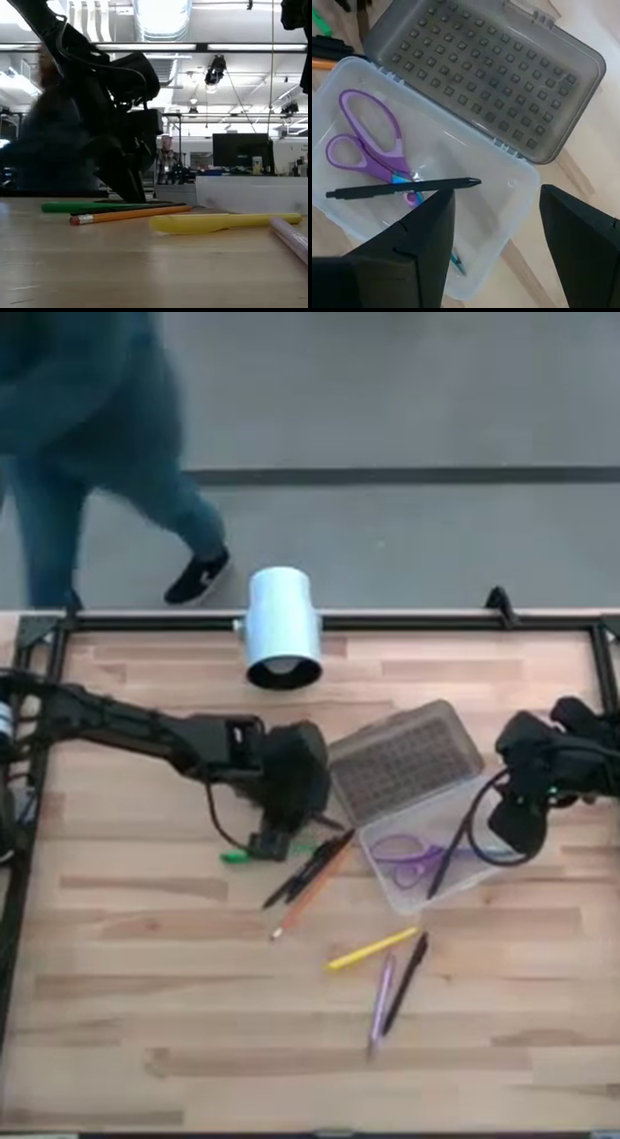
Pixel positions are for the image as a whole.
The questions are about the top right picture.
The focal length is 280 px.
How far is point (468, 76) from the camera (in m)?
0.296
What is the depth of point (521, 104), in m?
0.294
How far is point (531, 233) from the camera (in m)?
0.279
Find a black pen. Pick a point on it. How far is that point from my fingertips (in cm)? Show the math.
Where the fingertips would meet: at (505, 201), depth ≈ 10.9 cm
Black pen: at (403, 188), depth ≈ 27.1 cm
Forward = object depth - fingertip depth = 27.1 - 10.9 = 16.2 cm
Right of the fingertips ≈ -8.3 cm
Down from the fingertips ≈ 1.5 cm
Straight-line distance = sqrt(forward^2 + right^2 + down^2) = sqrt(16.2^2 + (-8.3)^2 + 1.5^2) = 18.3 cm
